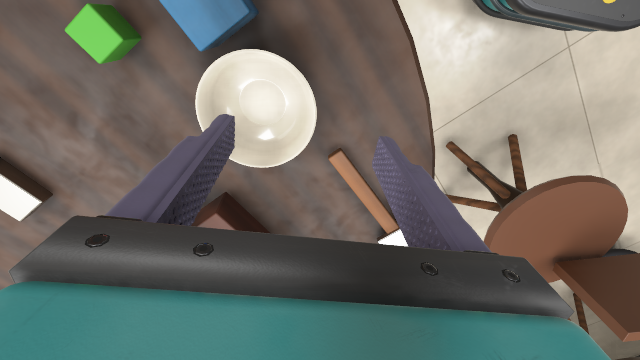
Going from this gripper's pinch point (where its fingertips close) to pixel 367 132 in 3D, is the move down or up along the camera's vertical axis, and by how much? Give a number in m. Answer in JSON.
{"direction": "up", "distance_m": 0.024}

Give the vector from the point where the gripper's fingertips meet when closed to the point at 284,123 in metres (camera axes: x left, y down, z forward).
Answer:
(0.027, -0.030, 0.086)

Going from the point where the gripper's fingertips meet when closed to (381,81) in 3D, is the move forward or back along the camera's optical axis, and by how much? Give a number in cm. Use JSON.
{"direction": "forward", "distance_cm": 7.9}

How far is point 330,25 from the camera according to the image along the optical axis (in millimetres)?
260

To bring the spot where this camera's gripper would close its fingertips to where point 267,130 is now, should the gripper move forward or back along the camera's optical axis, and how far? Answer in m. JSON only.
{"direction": "forward", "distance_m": 0.089}

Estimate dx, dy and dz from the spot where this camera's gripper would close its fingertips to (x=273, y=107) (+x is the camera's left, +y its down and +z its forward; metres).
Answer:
(0.037, -0.045, 0.080)

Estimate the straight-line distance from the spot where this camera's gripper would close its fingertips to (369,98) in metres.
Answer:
0.12

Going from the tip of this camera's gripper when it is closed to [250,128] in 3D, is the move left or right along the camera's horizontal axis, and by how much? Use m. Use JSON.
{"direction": "left", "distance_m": 0.061}

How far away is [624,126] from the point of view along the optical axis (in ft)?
3.83

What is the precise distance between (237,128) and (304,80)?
92 mm

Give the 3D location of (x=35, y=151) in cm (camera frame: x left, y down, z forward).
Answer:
(30.2, -3.0, 30.5)

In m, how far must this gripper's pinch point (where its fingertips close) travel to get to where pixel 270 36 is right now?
0.12

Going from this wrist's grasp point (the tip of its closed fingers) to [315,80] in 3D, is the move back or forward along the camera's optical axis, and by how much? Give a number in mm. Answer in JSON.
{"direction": "forward", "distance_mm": 76}

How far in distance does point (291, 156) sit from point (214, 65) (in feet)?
0.33

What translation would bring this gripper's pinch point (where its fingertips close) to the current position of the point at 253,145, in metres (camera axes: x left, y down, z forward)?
(0.058, -0.008, 0.086)

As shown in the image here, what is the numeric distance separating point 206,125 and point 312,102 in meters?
0.10

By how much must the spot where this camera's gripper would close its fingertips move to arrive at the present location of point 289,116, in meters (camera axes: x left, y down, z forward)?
(0.021, -0.036, 0.082)

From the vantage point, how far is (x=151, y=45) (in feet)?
0.86

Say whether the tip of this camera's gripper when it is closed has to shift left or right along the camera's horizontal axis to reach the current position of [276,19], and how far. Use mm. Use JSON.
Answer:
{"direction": "left", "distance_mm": 29}

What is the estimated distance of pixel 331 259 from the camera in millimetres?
74
